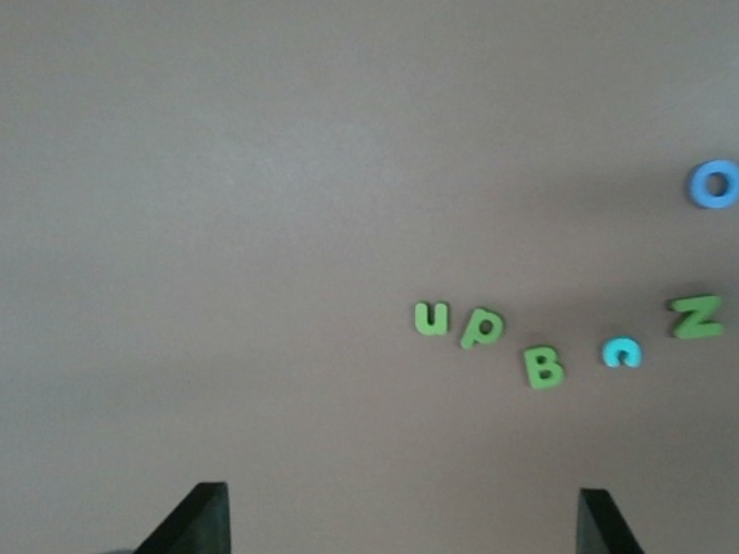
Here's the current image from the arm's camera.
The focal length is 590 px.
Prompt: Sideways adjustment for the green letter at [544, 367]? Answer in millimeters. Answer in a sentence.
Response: Laterally, the green letter at [544, 367] lies away from the gripper tips by 88 mm to the right.

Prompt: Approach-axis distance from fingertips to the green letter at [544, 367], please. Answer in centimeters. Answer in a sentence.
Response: For the fingertips to be even with the green letter at [544, 367], the arm must advance 28.5 cm.

